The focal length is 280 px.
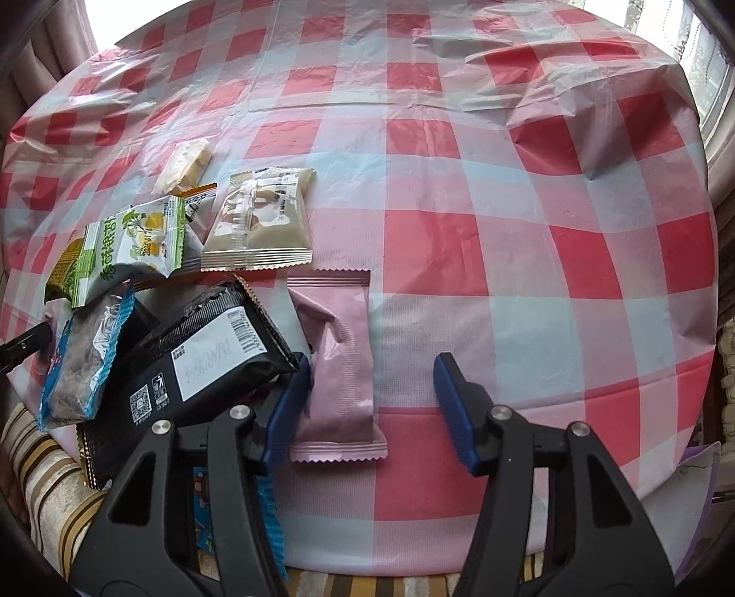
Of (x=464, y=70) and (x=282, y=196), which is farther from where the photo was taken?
(x=464, y=70)

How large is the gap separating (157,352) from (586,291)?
0.763 ft

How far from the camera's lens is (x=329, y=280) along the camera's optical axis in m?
0.126

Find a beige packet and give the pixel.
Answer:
[262,221]

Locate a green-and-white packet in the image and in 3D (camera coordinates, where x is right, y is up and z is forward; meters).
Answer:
(133, 239), at (-0.122, 0.024, 0.105)

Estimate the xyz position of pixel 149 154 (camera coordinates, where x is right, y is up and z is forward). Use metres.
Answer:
(-0.242, 0.142, 0.211)

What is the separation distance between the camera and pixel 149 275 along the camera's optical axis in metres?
0.109

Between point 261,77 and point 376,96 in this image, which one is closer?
point 376,96

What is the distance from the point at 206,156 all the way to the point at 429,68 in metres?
0.244

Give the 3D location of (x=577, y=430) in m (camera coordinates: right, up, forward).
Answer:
(0.063, -0.045, 0.061)

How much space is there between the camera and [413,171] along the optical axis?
0.594ft

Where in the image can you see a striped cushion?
(42, 482)

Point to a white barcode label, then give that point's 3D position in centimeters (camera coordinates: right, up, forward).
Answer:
[198,363], at (-6.5, -2.9, 8.8)

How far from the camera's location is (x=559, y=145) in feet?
0.591

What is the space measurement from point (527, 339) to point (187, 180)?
0.246 meters

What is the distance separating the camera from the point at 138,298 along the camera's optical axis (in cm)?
13.8

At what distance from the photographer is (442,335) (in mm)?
131

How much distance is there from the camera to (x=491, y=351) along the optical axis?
12.7 centimetres

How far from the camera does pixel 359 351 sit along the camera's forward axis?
0.351 feet

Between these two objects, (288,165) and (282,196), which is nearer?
(282,196)

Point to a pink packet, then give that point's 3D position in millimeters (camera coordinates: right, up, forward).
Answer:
(342,368), at (-11, -31, 104)

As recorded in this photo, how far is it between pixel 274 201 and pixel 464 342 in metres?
0.127
